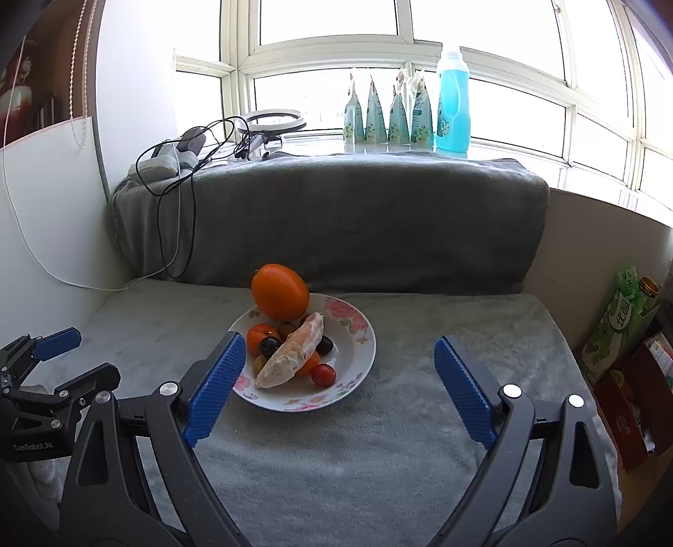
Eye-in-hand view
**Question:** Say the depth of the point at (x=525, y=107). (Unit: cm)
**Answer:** I'd say 79.4 cm.

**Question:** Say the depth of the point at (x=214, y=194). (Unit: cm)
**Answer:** I'd say 35.6 cm.

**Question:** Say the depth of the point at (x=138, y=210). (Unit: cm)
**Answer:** I'd say 38.0 cm.

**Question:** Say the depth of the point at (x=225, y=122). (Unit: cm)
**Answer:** I'd say 90.6 cm.

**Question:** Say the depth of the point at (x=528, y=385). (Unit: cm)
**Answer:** I'd say 21.9 cm.

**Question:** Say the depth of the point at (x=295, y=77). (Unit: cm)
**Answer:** I'd say 88.1 cm.

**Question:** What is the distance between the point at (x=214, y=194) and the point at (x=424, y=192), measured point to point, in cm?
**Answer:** Looks like 30.8 cm.

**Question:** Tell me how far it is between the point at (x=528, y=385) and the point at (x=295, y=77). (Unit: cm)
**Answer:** 121.9 cm or so.

